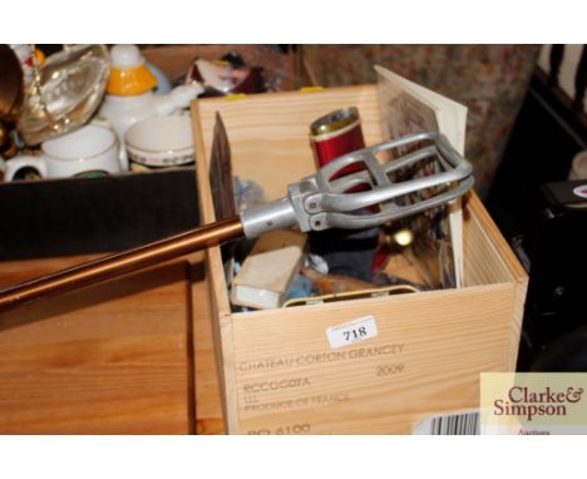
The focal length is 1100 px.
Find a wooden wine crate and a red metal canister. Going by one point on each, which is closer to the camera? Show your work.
Wooden wine crate: pixel (408, 326), depth ≈ 107.9 cm
Red metal canister: pixel (336, 138), depth ≈ 130.2 cm
Compare the depths: 107.9 < 130.2
Closer: wooden wine crate
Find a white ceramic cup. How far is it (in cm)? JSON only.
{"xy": [159, 142], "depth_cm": 145.9}
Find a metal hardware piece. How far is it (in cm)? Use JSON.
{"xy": [381, 189], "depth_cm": 109.3}
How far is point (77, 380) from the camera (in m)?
1.24
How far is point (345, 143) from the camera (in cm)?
131.0
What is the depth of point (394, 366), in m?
1.10
